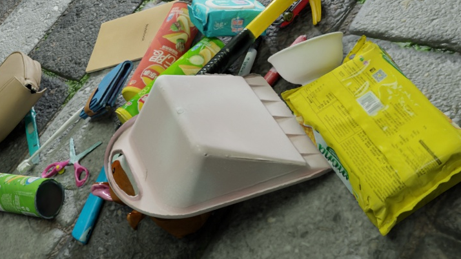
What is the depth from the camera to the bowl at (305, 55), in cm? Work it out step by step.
Edge pixels: (272, 69), (343, 34)
Physical span across the view ≈ 11.8 cm
Span in pixels = sqrt((343 - 272)^2 + (69 - 34)^2) = 79 px
Focal length ≈ 590 px
Depth = focal length * physical span / span in pixels = 590 * 11.8 / 79 = 88.1 cm
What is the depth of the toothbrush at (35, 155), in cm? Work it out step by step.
Edge pixels: (16, 171), (83, 109)
Physical span across the view ≈ 17.8 cm
Span in pixels = sqrt((83 - 16)^2 + (171 - 109)^2) = 91 px
Depth = focal length * physical span / span in pixels = 590 * 17.8 / 91 = 115.4 cm
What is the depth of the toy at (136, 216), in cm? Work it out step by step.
Edge pixels: (97, 182), (190, 234)
Physical span across the view ≈ 16.0 cm
Span in pixels = sqrt((190 - 97)^2 + (234 - 182)^2) = 107 px
Depth = focal length * physical span / span in pixels = 590 * 16.0 / 107 = 88.2 cm
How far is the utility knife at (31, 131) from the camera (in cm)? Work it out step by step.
Edge pixels: (30, 110), (35, 152)
Physical span across the view ≈ 8.7 cm
Span in pixels = sqrt((35 - 30)^2 + (152 - 110)^2) = 42 px
Depth = focal length * physical span / span in pixels = 590 * 8.7 / 42 = 122.2 cm
